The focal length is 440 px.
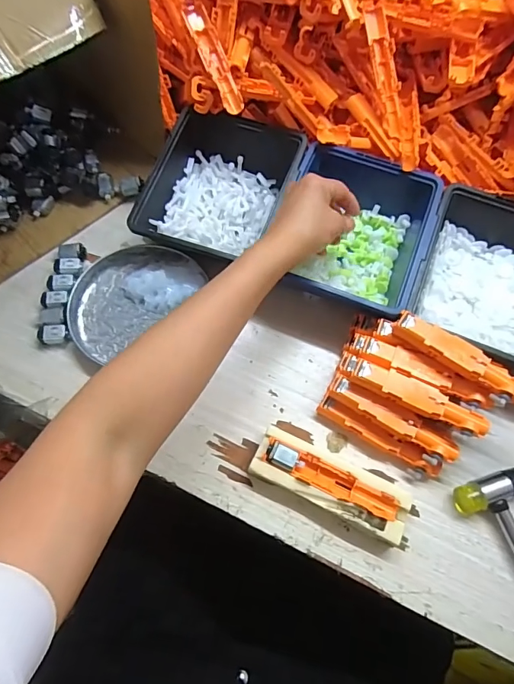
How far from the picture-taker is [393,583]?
367mm

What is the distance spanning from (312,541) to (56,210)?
455 millimetres

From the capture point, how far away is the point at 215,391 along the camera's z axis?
0.431 metres

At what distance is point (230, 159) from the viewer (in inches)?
19.96

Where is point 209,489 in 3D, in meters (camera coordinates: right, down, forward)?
(-0.043, 0.133, 0.392)

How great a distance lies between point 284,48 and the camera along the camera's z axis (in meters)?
0.454

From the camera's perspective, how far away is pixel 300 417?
1.385 feet

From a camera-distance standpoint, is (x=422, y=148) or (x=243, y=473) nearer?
(x=243, y=473)

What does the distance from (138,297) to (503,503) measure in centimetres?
39.9

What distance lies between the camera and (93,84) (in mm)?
530

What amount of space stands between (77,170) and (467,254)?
17.83 inches

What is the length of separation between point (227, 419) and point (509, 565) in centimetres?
27.4

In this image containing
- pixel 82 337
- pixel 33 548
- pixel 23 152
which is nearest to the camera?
pixel 33 548

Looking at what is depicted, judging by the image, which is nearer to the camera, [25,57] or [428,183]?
[25,57]

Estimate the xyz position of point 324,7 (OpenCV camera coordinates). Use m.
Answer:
(0.062, -0.310, 0.403)

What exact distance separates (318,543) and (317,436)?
0.093 metres

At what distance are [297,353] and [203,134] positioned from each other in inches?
10.90

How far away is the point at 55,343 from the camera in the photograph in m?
0.435

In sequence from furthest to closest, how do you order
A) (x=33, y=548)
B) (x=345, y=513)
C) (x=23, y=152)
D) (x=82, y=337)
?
1. (x=23, y=152)
2. (x=82, y=337)
3. (x=345, y=513)
4. (x=33, y=548)

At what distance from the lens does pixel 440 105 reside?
1.487 ft

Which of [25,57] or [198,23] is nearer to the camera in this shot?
[25,57]

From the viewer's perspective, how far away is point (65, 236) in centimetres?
50.2

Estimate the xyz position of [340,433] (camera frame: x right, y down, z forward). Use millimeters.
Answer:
(80, 88, 417)
